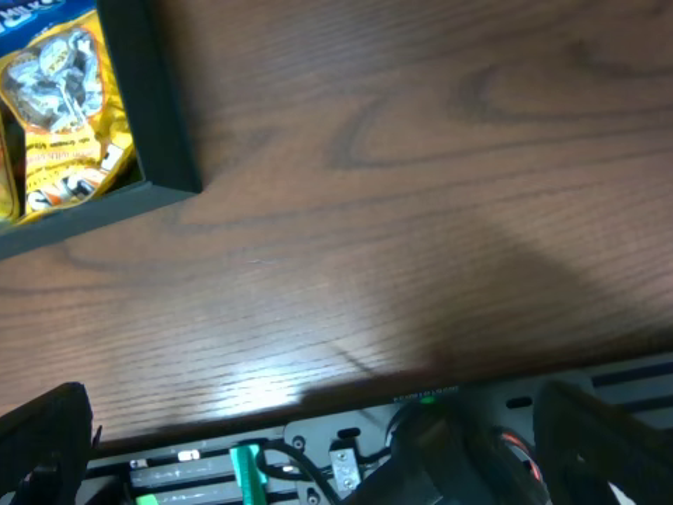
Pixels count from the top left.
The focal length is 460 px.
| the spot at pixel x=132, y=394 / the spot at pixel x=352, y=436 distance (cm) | 17.8 |
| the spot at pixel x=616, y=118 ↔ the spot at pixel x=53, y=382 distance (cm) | 46.1 |
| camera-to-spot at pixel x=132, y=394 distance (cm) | 35.0 |
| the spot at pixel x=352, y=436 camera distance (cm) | 30.7 |
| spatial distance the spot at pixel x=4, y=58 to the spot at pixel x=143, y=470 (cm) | 31.5 |
